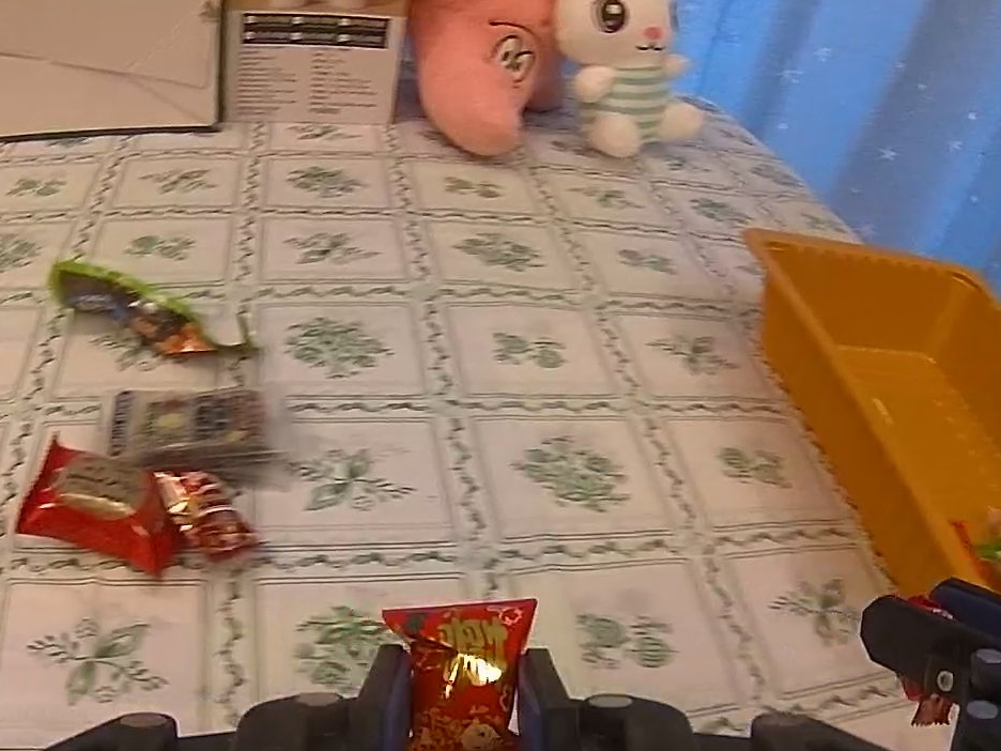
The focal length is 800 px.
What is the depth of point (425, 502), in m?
0.339
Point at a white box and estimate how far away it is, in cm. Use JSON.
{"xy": [57, 63], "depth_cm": 46.8}
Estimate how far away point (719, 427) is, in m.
0.404
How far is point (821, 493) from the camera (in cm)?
38.5
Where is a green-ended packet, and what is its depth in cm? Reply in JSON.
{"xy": [148, 309], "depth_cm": 35.7}
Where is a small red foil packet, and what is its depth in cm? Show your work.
Position in the image: (206, 512)
Edge pixels: (175, 528), (232, 493)
Apparent span = √((232 - 175)² + (528 - 493)²) = 67 px
Physical span ≈ 2.6 cm
Distance = focal length × physical span / apparent span = 800 × 2.6 / 67 = 31.0 cm
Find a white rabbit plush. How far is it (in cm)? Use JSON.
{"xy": [624, 47], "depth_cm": 54.7}
